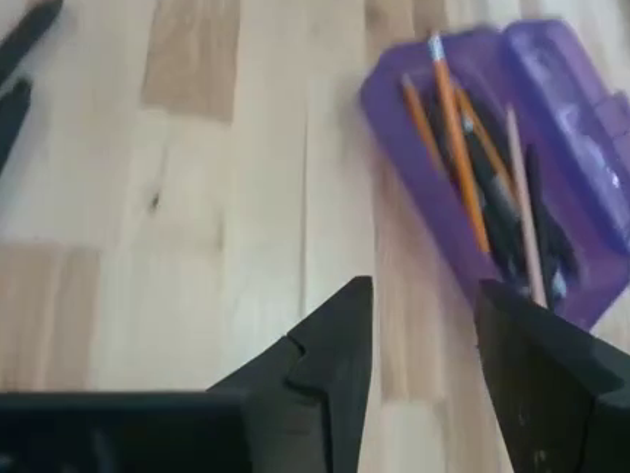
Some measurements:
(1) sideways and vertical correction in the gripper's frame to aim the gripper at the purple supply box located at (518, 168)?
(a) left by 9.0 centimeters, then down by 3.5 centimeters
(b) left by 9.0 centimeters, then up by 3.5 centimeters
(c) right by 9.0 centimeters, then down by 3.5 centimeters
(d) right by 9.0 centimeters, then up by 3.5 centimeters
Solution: (c)
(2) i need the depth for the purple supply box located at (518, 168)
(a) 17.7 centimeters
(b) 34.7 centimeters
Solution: (b)
